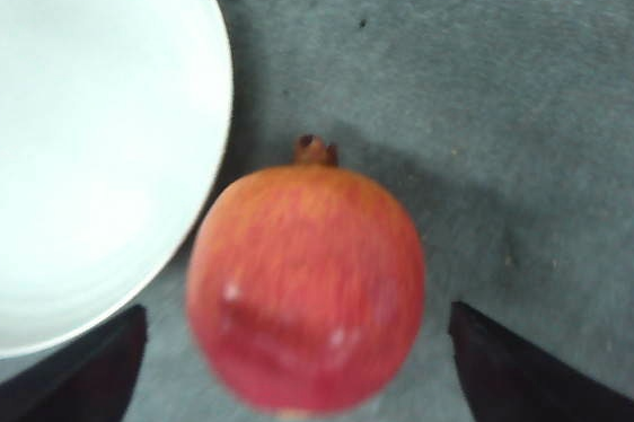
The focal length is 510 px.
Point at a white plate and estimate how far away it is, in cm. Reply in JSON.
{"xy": [81, 58], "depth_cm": 23.7}
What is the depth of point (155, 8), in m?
0.23
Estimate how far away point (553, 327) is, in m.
0.18
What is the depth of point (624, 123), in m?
0.19
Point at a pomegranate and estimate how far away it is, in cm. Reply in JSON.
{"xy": [305, 296], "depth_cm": 13.2}
